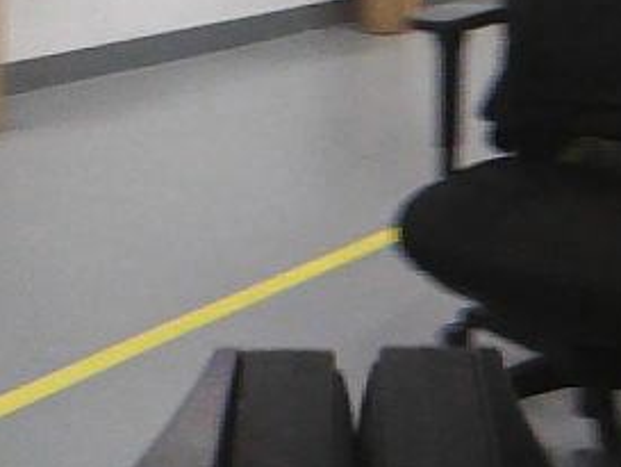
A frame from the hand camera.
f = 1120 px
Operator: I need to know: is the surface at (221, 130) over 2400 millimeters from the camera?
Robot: Yes.
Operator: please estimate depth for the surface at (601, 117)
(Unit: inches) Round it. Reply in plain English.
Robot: The depth of the surface at (601, 117) is 62 inches.
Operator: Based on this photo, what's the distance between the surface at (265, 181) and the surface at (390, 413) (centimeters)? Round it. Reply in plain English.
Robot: The straight-line distance between the surface at (265, 181) and the surface at (390, 413) is 300 centimeters.
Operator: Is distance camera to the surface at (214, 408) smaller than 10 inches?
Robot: Yes.
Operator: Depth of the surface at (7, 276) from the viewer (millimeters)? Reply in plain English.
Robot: The distance between the lens and the surface at (7, 276) is 2577 millimeters.
